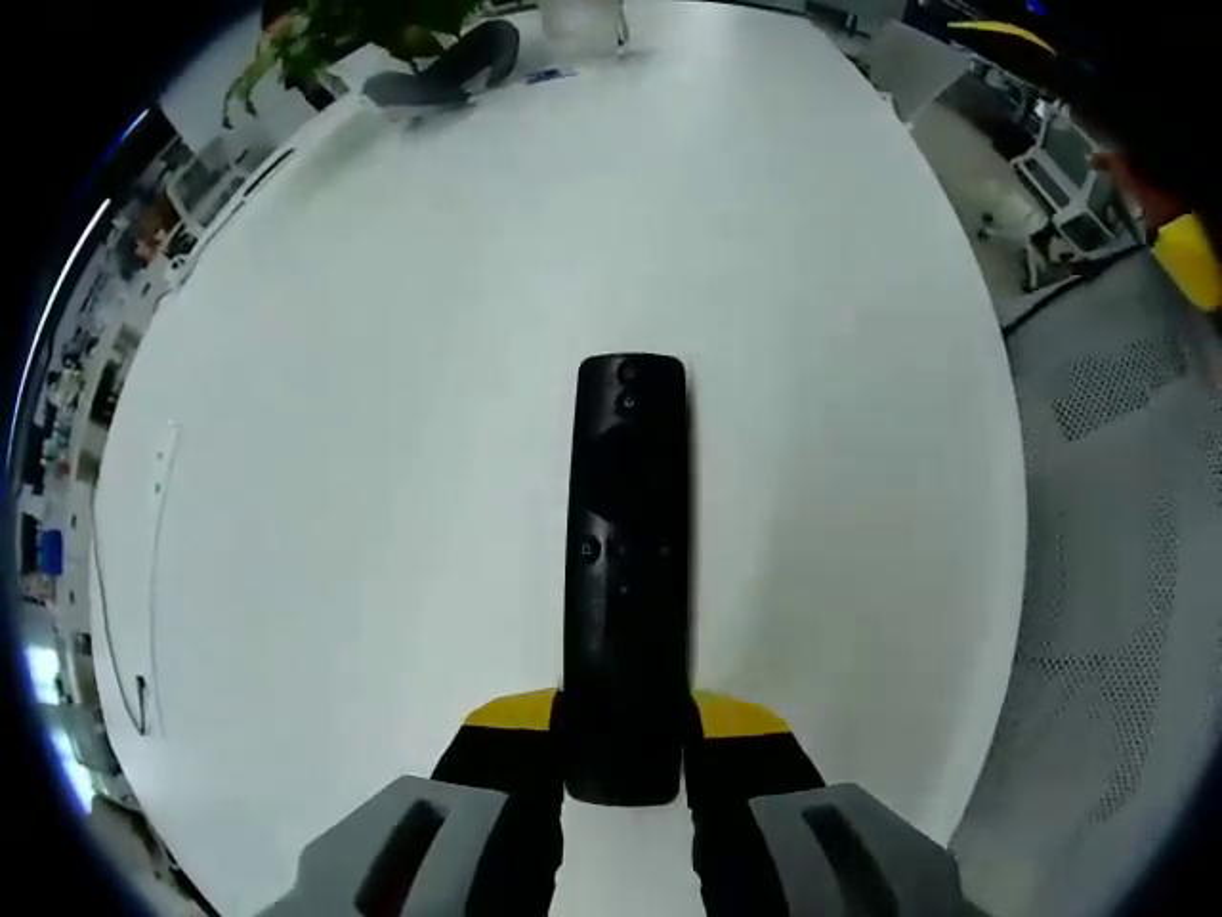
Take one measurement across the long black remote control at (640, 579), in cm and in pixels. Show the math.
Physical size ~ 3.5 cm
Edges: (565, 579), (687, 580)
Apparent size = sqrt((687 - 565)**2 + (580 - 579)**2) = 122 px
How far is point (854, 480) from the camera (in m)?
0.136
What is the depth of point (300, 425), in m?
0.157
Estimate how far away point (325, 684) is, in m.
0.129
